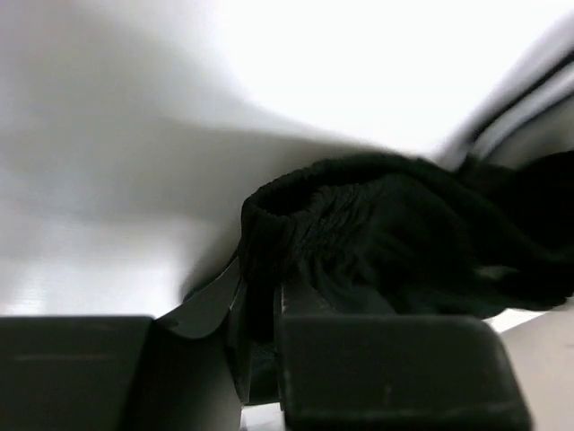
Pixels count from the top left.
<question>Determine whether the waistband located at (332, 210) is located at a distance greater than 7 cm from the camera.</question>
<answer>Yes</answer>
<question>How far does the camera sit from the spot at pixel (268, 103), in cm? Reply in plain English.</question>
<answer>Roughly 12 cm.</answer>
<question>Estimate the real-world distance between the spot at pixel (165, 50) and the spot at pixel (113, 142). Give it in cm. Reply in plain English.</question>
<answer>Estimated: 4 cm.</answer>
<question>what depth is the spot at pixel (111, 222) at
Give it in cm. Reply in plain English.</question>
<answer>About 15 cm.</answer>
